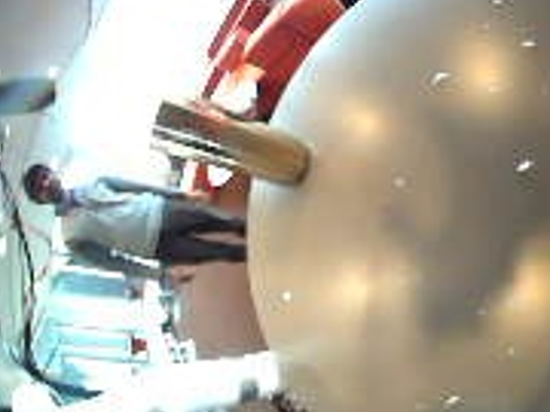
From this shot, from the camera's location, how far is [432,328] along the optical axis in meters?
0.195

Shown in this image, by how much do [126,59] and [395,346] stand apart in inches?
209.29

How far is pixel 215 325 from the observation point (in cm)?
248.6

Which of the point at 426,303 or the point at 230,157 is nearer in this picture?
the point at 426,303

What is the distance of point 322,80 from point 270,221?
0.322 metres

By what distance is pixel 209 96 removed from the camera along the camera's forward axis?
3.740 meters

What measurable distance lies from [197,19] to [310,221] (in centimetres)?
512.0

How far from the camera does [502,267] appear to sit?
0.146 metres

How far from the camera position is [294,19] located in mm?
1133

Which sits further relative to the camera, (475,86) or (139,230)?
(139,230)

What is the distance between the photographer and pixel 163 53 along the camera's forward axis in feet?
12.397

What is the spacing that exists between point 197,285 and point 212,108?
3336 mm

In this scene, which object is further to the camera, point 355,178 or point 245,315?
point 245,315

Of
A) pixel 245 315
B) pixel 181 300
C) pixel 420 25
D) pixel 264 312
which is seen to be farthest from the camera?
pixel 181 300

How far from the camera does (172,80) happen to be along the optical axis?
4.179 m

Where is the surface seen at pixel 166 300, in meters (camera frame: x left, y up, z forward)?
(2.265, -1.914, 4.382)

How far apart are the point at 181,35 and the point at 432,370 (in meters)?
5.383

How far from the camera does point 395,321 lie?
0.769ft

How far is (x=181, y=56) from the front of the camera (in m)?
3.994

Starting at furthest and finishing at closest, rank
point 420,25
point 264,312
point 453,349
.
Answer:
point 264,312
point 420,25
point 453,349

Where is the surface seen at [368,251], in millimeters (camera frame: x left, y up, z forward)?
(-123, -63, 287)

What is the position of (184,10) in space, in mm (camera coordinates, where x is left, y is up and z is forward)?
(1876, 3602, 3364)

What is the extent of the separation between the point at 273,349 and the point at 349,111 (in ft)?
1.580
